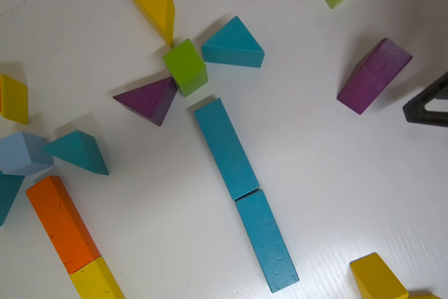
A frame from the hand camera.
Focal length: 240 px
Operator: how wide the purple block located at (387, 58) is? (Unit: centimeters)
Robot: Looks like 3.2 centimeters.
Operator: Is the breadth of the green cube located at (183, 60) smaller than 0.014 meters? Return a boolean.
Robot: false
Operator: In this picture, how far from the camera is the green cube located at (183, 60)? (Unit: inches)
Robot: Roughly 8.6 inches from the viewpoint.
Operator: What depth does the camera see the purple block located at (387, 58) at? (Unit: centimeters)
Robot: About 21.3 centimeters.
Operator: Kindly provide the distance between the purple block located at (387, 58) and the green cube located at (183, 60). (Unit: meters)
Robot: The distance is about 0.181 meters.
